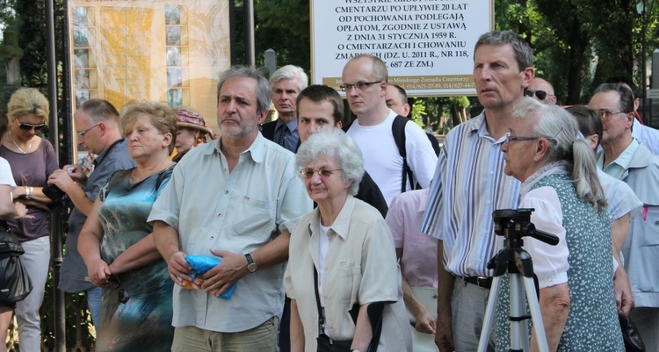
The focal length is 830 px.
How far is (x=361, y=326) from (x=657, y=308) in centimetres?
276

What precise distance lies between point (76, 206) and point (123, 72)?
1.64m

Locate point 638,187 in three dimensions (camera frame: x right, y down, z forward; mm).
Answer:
(2011, 74, 5422)

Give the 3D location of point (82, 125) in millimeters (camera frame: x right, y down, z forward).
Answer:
(-1789, -362, 6023)

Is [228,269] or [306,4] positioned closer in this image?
[228,269]

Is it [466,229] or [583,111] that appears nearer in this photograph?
[466,229]

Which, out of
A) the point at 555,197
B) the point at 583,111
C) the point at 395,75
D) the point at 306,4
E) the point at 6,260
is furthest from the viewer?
the point at 306,4

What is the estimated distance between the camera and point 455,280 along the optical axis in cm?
412

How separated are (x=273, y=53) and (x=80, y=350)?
5987mm

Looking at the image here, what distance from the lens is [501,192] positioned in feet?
12.7

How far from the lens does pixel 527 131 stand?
344 cm

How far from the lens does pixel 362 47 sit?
23.3ft

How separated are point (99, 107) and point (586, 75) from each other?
102ft

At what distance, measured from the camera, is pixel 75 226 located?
19.6 ft

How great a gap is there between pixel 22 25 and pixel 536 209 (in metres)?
15.9

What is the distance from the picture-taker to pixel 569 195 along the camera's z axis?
3277 millimetres

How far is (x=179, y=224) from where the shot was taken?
4.46 m

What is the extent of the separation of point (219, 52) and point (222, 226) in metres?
2.84

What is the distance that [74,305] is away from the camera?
721cm

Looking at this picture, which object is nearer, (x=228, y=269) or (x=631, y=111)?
(x=228, y=269)

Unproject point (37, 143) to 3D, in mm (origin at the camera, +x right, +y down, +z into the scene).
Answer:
(-2473, -275, 7047)

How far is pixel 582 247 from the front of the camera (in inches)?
129

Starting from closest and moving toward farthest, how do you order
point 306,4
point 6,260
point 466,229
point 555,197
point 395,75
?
point 555,197
point 466,229
point 6,260
point 395,75
point 306,4
